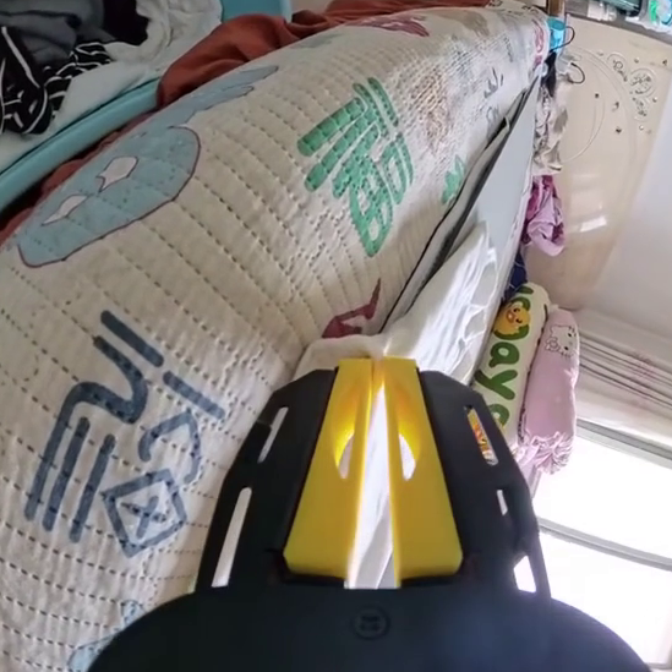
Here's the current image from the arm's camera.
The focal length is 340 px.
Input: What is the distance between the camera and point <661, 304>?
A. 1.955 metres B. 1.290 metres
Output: A.
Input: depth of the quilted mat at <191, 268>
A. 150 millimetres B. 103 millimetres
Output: A.
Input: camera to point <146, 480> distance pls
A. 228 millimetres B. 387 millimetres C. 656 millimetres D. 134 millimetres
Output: D.
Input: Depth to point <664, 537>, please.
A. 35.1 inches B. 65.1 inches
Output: B.
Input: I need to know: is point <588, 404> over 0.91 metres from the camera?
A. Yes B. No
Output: A.
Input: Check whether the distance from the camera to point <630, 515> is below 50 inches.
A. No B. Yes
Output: A.
